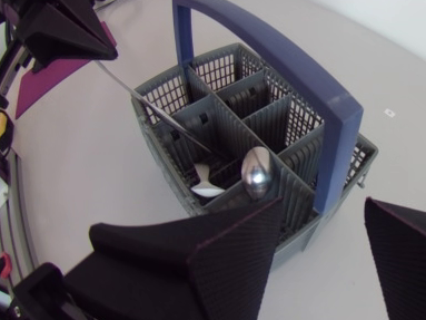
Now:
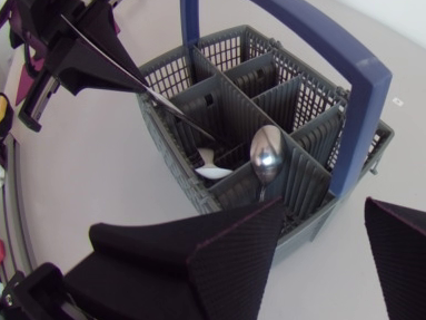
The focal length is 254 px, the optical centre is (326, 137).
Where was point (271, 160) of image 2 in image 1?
[262, 178]
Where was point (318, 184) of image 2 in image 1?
[304, 201]
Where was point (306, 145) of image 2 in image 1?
[295, 163]
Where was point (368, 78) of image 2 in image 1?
[338, 115]
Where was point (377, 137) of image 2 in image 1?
[363, 154]
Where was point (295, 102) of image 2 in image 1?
[286, 118]
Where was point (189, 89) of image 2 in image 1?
[185, 109]
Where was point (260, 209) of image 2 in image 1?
on the gripper
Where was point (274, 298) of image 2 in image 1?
[268, 304]
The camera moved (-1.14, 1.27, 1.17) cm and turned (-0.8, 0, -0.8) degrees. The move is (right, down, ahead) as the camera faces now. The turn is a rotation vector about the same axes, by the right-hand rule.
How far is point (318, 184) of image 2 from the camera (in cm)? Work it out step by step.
Same point in image 1: (304, 201)
Lens distortion: small
Without the rotation = (304, 201) rotated by (0.8, 0, 0.8) degrees = (303, 197)
Disparity in x = 303 − 318 = -15 px
Pixels from centre = 303 − 326 = -23 px
Depth = (focal length × move right − pixels from centre × move ahead) ÷ disparity = (254 × (-1.14) − (-23) × 1.17) ÷ (-15) = (-289.56 − (-26.91)) ÷ (-15) = -262.65 ÷ (-15) = 17.5 cm
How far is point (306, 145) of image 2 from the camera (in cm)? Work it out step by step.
Same point in image 1: (295, 163)
Lens distortion: small
Without the rotation = (295, 163) rotated by (0.8, 0, 0.8) degrees = (295, 159)
Disparity in y = 159 − 145 = 14 px
Pixels from centre = 159 − 137 = 22 px
Depth = (focal length × move down − pixels from centre × move ahead) ÷ disparity = (254 × 1.27 − 22 × 1.17) ÷ 14 = (322.58 − 25.74) ÷ 14 = 296.84 ÷ 14 = 21.2 cm
